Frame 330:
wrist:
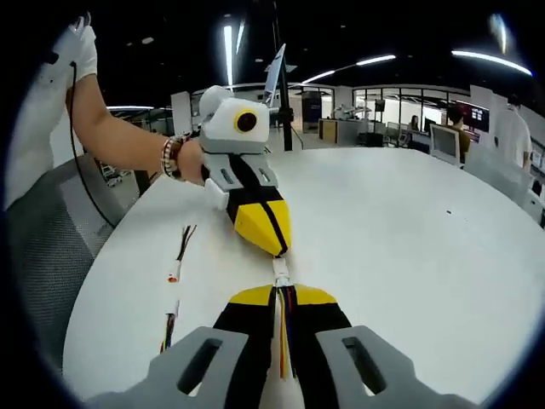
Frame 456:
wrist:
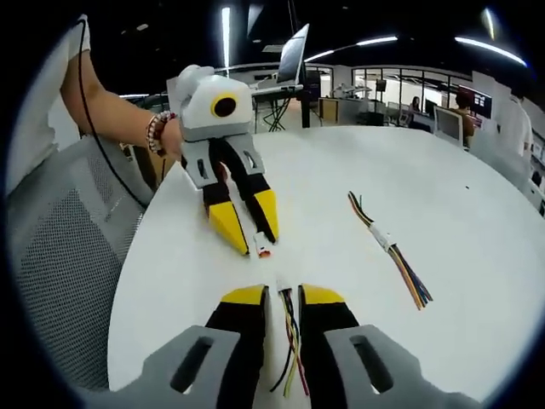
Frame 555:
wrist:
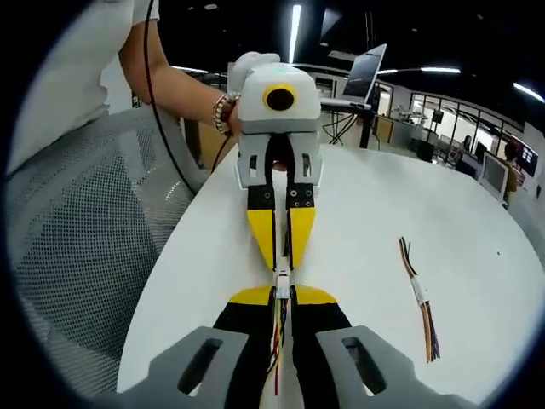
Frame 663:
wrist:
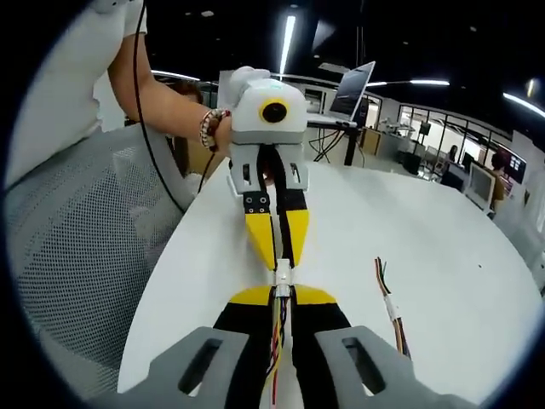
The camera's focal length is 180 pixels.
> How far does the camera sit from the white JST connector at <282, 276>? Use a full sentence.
The camera sees the white JST connector at <282, 276> at a depth of 13.1 cm.
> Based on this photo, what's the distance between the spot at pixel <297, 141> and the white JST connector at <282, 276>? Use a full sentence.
A string stretched from the spot at pixel <297, 141> to the white JST connector at <282, 276> would measure 13.8 cm.
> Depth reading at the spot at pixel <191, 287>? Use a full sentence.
In camera coordinates, the spot at pixel <191, 287> has a depth of 16.5 cm.
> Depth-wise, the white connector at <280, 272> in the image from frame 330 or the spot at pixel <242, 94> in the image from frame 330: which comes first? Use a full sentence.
Of the white connector at <280, 272> in the image from frame 330 and the spot at pixel <242, 94> in the image from frame 330, nearest the camera position is the white connector at <280, 272> in the image from frame 330.
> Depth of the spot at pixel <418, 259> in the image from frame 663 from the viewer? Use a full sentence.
As far as I can tell, the spot at pixel <418, 259> in the image from frame 663 is 22.2 cm from the camera.
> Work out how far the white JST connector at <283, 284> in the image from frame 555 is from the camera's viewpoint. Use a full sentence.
As far as I can tell, the white JST connector at <283, 284> in the image from frame 555 is 12.5 cm from the camera.
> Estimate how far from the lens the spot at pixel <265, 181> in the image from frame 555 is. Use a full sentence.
The spot at pixel <265, 181> in the image from frame 555 sits 15.4 cm from the camera.
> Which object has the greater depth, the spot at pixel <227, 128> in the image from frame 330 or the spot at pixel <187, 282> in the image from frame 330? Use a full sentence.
Depth comparison of the spot at pixel <227, 128> in the image from frame 330 and the spot at pixel <187, 282> in the image from frame 330: the farther is the spot at pixel <227, 128> in the image from frame 330.
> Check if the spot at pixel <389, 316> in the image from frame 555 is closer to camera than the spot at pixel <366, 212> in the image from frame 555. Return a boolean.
true
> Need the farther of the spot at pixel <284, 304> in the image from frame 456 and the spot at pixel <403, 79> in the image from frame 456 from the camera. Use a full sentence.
Looking at the spot at pixel <284, 304> in the image from frame 456 and the spot at pixel <403, 79> in the image from frame 456, the one further back is the spot at pixel <403, 79> in the image from frame 456.
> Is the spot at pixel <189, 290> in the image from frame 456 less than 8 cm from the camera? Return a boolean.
false
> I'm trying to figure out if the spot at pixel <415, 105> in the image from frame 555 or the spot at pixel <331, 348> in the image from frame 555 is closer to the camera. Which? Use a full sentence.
In the depth comparison of the spot at pixel <415, 105> in the image from frame 555 and the spot at pixel <331, 348> in the image from frame 555, the closer one is the spot at pixel <331, 348> in the image from frame 555.
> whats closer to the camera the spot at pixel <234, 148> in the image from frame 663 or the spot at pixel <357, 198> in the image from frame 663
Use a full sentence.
Of the spot at pixel <357, 198> in the image from frame 663 and the spot at pixel <234, 148> in the image from frame 663, the one nearer the lens is the spot at pixel <234, 148> in the image from frame 663.
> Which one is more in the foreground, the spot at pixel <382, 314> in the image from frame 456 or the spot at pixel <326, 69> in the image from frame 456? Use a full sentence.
Measured from the camera, the closer of the spot at pixel <382, 314> in the image from frame 456 and the spot at pixel <326, 69> in the image from frame 456 is the spot at pixel <382, 314> in the image from frame 456.
